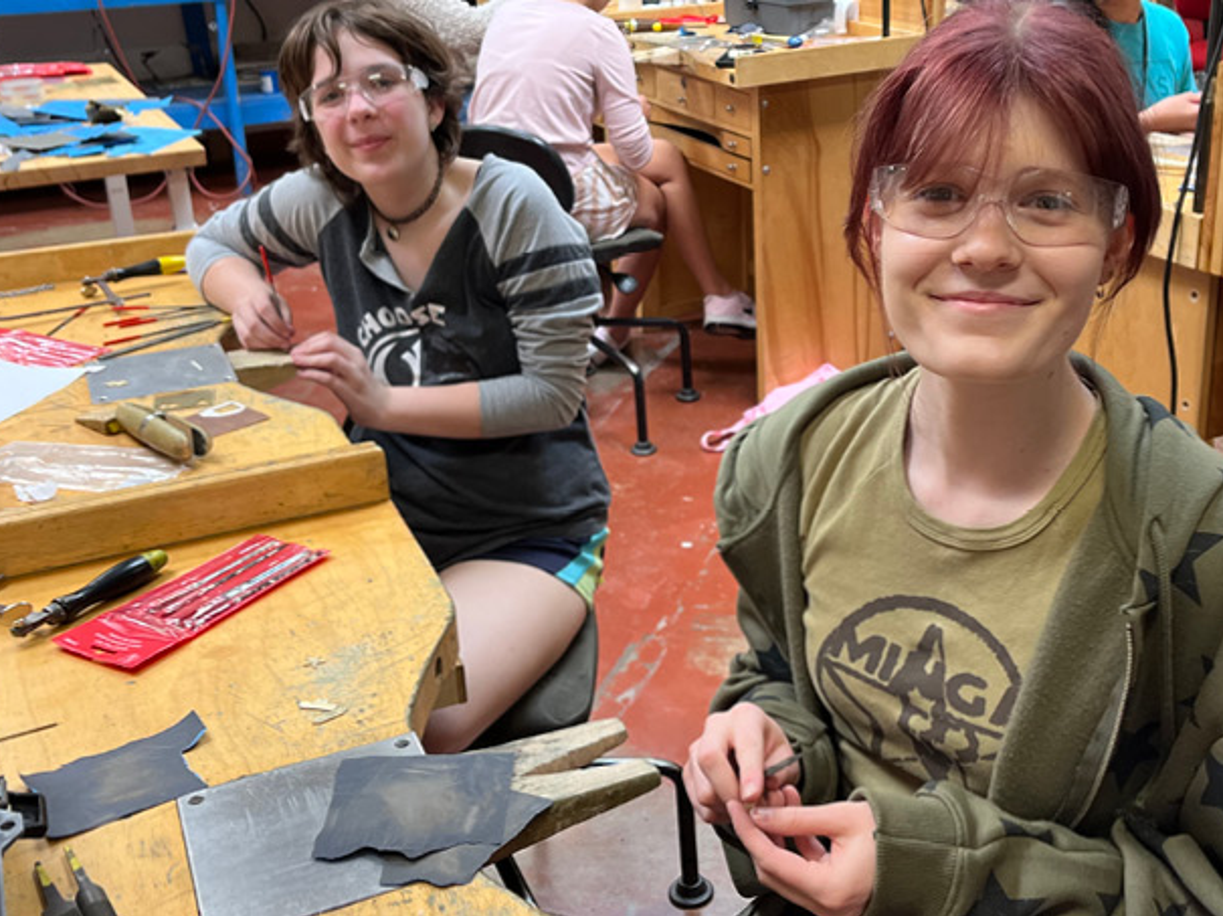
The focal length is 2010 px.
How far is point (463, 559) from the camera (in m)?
2.178
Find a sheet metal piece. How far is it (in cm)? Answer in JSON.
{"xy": [417, 803], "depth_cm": 146.3}
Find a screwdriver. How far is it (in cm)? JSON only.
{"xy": [96, 591], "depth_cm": 170.3}
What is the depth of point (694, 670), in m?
2.865
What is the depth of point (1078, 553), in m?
1.436
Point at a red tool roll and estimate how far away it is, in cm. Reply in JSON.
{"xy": [189, 603], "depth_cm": 170.0}
